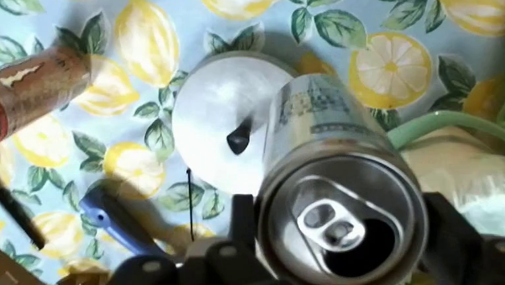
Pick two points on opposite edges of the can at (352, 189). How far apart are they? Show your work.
Physical size ≈ 4.8 cm
Endpoints: (260, 188), (420, 191)
Apparent size = √((420 - 260)² + (191 - 188)²) = 160 px
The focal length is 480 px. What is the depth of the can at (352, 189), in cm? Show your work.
Distance from the camera = focal length · physical size / apparent size = 480 · 4.8 / 160 = 14.4 cm
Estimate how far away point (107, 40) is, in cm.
50.0
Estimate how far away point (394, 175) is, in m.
0.146
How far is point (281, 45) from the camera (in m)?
0.468
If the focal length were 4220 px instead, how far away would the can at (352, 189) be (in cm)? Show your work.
Distance from the camera = focal length · physical size / apparent size = 4220 · 4.8 / 160 = 126.6 cm
